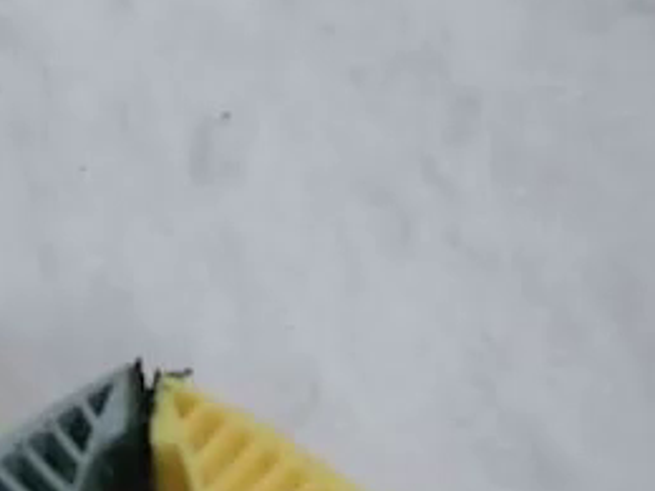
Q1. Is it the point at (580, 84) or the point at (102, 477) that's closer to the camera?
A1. point at (102, 477)

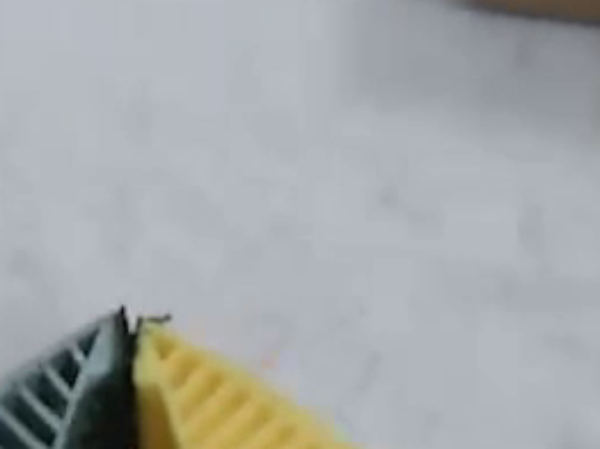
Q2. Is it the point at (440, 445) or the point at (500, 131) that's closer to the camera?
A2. point at (440, 445)

